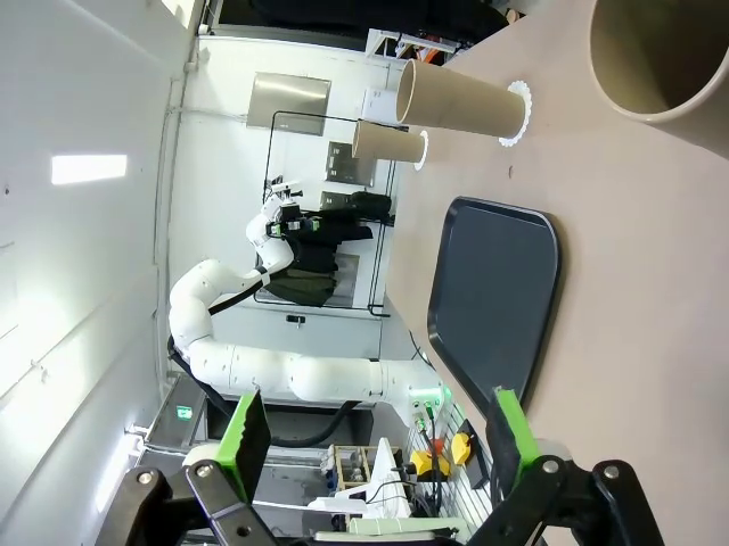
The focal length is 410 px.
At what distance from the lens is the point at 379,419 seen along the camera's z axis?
4269 mm

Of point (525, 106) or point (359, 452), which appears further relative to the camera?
point (359, 452)

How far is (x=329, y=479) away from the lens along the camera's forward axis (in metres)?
3.347

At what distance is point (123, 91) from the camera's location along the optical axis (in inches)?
98.79

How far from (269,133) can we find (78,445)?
10.876ft

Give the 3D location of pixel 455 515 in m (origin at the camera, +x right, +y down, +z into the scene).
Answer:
(0.207, 0.544, 0.856)

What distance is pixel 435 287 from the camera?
0.733 metres

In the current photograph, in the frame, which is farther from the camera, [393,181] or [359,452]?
[393,181]

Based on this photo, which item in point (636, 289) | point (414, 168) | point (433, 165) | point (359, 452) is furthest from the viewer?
point (359, 452)

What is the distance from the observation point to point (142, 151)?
3.083m

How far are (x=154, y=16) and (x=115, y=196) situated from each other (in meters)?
1.597

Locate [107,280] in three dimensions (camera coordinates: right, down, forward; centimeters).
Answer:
(-199.3, -4.0, 273.9)

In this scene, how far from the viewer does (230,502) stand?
0.084 meters

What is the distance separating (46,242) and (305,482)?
2.922 m

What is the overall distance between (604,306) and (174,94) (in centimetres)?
425.6

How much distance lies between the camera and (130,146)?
282.7cm

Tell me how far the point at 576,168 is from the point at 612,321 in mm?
164

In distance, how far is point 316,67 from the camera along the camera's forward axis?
3.791 m

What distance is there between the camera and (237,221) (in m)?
4.085

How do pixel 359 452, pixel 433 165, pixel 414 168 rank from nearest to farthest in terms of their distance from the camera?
pixel 433 165 → pixel 414 168 → pixel 359 452

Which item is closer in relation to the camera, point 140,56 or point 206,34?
point 140,56

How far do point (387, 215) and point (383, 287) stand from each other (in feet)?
2.772

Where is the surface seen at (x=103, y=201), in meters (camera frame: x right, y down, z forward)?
(-1.915, -0.607, 2.526)
